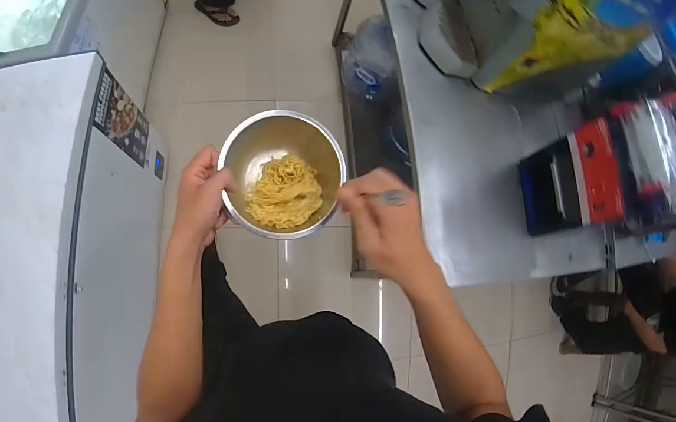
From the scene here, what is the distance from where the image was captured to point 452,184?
2.813ft

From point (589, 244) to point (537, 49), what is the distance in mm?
634

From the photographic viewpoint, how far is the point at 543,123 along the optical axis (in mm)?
998

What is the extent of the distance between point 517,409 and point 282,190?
7.778 feet

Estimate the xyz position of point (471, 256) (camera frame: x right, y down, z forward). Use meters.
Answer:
(0.334, 0.108, 0.850)

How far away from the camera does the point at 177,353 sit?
39.3 cm

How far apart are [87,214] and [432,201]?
2.828 ft

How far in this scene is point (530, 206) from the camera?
2.926ft

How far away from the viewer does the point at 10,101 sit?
630 millimetres

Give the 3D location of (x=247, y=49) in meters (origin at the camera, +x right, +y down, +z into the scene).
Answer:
(-0.453, -0.880, 1.777)

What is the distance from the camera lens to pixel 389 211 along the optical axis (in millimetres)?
367

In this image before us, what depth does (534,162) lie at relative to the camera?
89.4 centimetres

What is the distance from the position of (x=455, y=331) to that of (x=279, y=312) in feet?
4.152

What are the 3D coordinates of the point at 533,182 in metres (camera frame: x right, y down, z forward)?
(0.543, -0.079, 0.890)

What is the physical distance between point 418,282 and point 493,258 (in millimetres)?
573

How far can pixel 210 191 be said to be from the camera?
0.429m

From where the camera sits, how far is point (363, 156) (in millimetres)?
1582

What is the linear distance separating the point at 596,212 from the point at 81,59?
4.161 ft
